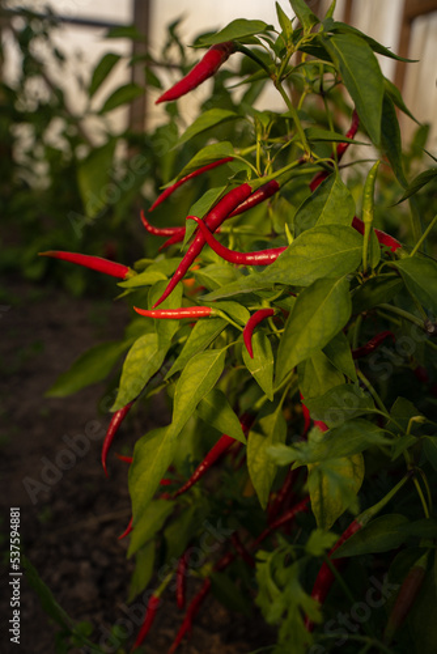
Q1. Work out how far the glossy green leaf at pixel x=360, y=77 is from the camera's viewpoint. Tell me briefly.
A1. Estimated at 58.6cm.

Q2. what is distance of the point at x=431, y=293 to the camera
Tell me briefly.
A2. Roughly 55.2cm from the viewpoint.

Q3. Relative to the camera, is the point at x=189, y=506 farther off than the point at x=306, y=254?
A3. Yes.

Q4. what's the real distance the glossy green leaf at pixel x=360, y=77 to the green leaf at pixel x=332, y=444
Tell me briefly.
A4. Somewhere around 23.2cm.

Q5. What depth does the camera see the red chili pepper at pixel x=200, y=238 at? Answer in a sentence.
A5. I'd say 63.0cm.

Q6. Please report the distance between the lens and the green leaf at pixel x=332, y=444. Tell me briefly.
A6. About 57.2cm.

